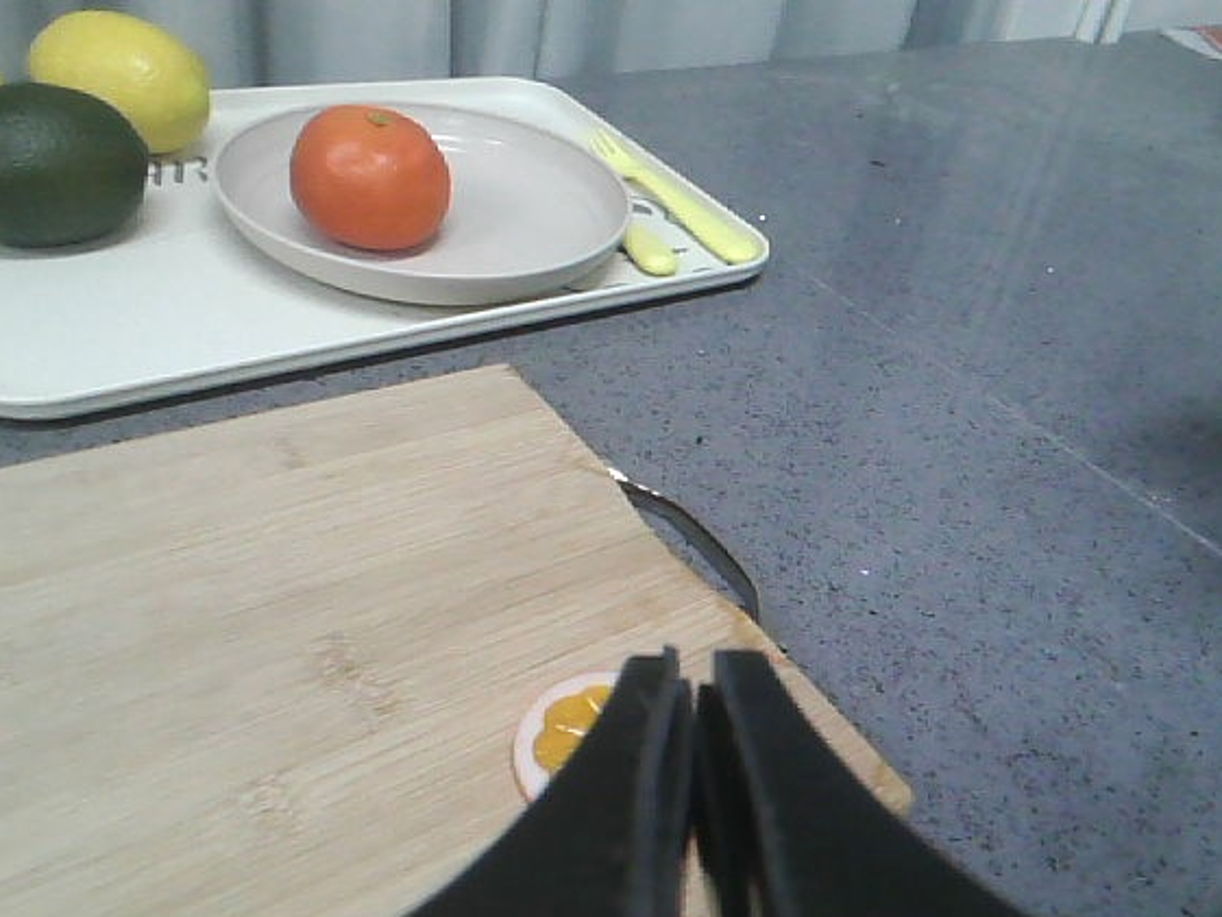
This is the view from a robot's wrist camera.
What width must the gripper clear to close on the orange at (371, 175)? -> 6.9 cm
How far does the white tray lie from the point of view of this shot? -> 44.6 cm
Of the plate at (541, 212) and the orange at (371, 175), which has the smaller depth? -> The orange
